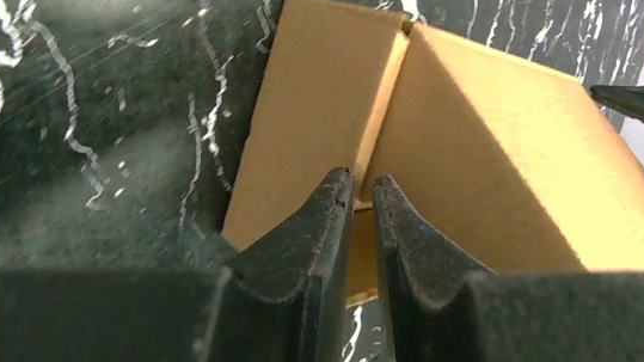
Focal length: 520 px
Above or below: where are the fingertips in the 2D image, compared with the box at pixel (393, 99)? below
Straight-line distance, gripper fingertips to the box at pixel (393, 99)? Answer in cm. 2.6 cm
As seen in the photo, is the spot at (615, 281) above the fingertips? no
